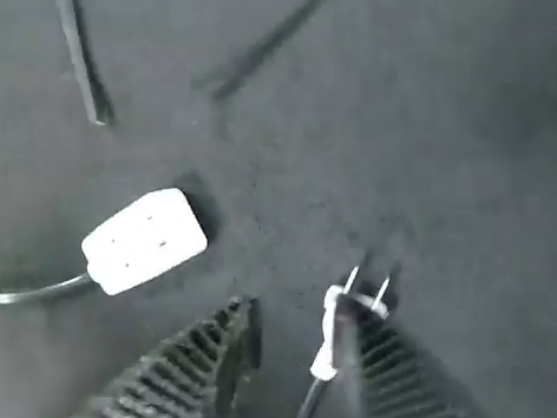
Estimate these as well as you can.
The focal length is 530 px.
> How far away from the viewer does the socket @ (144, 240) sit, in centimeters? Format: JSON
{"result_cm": 23.4}
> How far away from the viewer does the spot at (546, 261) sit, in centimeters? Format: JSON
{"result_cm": 19.4}
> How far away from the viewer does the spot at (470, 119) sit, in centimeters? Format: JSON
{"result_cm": 19.7}
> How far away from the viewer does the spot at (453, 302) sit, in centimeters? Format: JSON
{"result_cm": 20.8}
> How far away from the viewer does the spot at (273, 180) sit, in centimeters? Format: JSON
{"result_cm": 22.7}
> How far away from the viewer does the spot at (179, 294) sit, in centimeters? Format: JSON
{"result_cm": 25.1}
